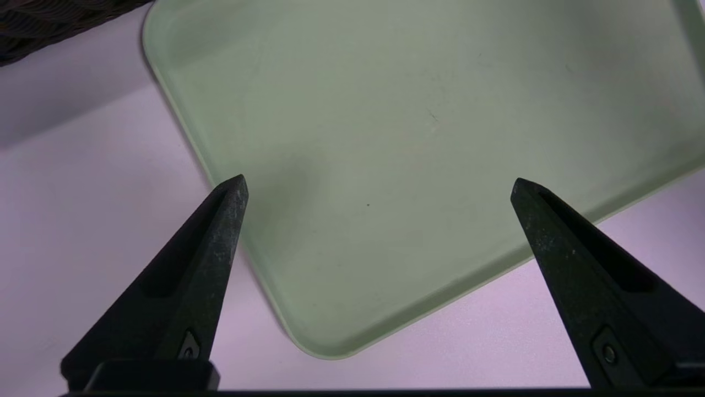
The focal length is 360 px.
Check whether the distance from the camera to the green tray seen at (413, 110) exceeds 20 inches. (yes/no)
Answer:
No.
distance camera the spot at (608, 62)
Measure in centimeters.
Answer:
26.7
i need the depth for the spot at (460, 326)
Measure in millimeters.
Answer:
263
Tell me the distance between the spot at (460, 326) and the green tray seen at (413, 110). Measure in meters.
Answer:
0.163
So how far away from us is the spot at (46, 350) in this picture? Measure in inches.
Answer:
9.2
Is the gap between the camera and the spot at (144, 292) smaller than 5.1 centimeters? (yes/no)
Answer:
No.
